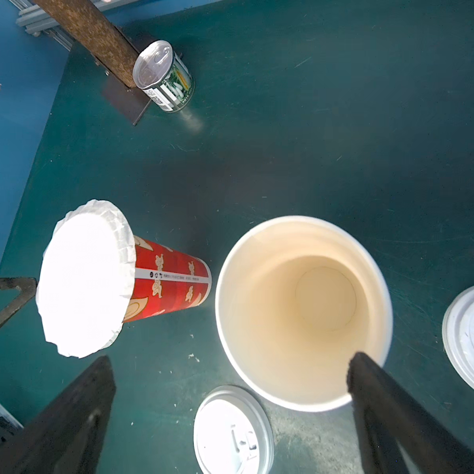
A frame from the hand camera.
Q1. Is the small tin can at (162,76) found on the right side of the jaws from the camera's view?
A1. Nope

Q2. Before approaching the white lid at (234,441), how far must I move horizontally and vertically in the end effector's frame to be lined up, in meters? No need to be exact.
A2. Right by 0.01 meters / down by 0.23 meters

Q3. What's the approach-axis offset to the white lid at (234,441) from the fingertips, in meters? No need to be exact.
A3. 0.09 meters

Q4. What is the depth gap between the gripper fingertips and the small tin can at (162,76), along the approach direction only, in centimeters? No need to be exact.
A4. 37 centimeters

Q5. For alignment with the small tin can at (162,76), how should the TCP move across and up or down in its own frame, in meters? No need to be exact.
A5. Left by 0.09 meters / up by 0.09 meters

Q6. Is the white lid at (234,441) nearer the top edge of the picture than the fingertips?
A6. Nope

